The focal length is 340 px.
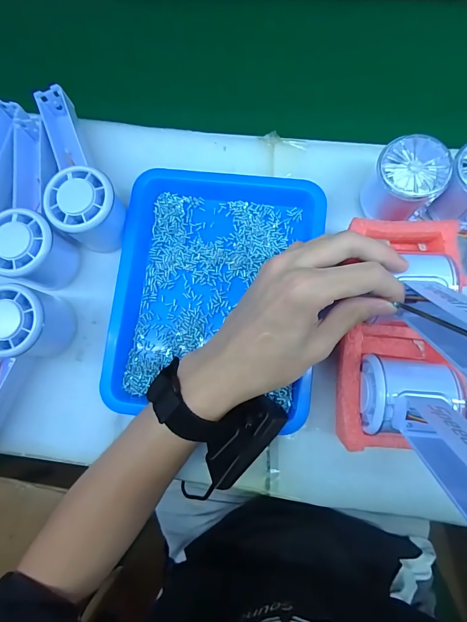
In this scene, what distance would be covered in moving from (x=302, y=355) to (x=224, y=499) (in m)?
0.372

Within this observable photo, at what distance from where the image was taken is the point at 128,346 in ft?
1.001

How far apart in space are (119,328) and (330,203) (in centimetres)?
22.9

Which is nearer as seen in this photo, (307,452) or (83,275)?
(307,452)

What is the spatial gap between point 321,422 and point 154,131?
1.064ft

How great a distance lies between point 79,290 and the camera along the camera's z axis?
328mm

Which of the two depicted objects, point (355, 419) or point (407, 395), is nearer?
point (407, 395)

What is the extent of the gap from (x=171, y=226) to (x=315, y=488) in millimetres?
269

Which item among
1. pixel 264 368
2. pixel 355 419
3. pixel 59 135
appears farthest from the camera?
pixel 59 135

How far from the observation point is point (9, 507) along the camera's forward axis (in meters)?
0.692

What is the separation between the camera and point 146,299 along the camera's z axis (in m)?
0.316

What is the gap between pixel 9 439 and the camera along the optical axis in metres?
0.311

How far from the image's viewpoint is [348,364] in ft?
0.853

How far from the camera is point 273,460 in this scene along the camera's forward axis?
0.296 m

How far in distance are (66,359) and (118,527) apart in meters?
0.147

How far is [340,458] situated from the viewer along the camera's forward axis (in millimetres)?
290

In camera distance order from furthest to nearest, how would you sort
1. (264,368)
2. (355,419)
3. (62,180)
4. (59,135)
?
(59,135), (62,180), (355,419), (264,368)

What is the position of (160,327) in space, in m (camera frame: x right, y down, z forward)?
(-0.068, 0.015, 0.314)

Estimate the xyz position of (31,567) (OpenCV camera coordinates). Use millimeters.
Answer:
(-149, 189, 250)

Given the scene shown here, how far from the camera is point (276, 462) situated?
0.295 m

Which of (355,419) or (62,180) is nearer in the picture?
(355,419)

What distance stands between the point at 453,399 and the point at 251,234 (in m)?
0.207

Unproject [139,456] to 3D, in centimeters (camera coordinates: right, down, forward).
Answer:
(-6.6, 10.2, 23.7)
